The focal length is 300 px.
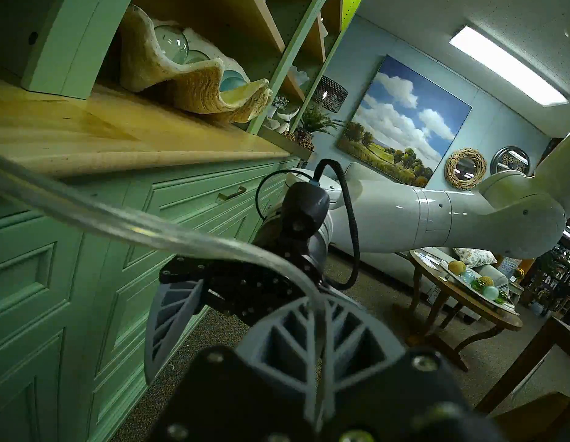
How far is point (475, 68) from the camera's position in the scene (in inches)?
112.87

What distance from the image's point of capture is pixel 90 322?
39.9 centimetres

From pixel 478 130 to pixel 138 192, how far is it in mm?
4031

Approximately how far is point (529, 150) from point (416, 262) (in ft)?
9.293

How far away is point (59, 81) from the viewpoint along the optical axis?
320 millimetres

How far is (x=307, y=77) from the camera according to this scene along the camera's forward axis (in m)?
1.795

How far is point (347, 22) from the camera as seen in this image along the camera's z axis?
72.09 inches

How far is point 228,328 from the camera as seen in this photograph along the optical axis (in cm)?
129.2

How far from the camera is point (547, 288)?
14.362ft

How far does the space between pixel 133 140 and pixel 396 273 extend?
2854 millimetres

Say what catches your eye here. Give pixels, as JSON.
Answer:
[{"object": "cord", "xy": [108, 221]}]

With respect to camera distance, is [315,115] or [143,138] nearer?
[143,138]

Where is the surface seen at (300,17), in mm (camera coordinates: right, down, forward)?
(48, -763, 1046)

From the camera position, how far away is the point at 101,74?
641 millimetres

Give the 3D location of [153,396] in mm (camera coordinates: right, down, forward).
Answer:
(-406, 530, 862)

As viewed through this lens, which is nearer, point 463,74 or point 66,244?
point 66,244

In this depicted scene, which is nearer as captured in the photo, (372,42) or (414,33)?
(414,33)

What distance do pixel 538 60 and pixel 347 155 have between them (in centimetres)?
215.0
